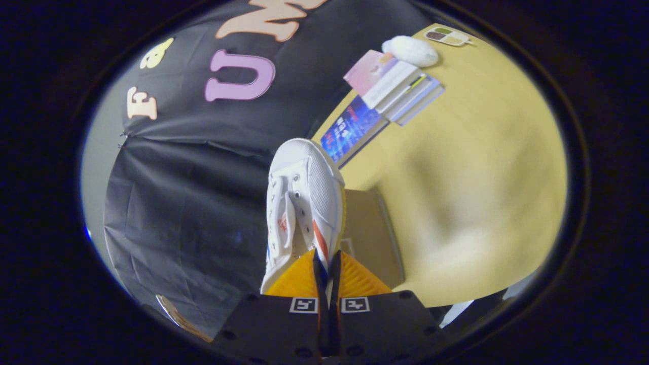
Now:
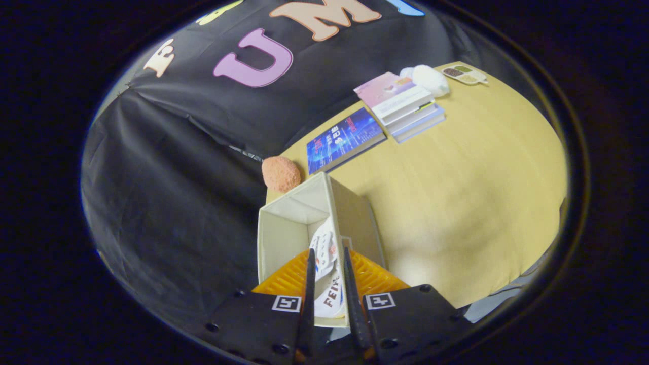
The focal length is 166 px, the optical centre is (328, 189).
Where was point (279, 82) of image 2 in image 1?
[273, 87]
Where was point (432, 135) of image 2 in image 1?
[434, 112]
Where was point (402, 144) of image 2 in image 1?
[405, 126]
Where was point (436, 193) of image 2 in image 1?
[445, 179]
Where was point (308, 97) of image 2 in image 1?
[307, 93]
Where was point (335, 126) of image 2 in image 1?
[340, 118]
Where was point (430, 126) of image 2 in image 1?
[429, 102]
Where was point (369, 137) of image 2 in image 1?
[371, 126]
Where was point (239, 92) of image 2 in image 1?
[240, 107]
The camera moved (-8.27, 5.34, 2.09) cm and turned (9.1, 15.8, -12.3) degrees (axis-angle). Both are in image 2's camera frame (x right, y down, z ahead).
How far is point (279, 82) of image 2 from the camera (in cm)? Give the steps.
In image 1: (273, 87)
Lens distortion: too large to triangulate
Estimated depth ≈ 52.9 cm
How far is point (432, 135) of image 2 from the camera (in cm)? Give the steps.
In image 1: (434, 112)
Lens distortion: too large to triangulate
Estimated depth ≈ 33.7 cm
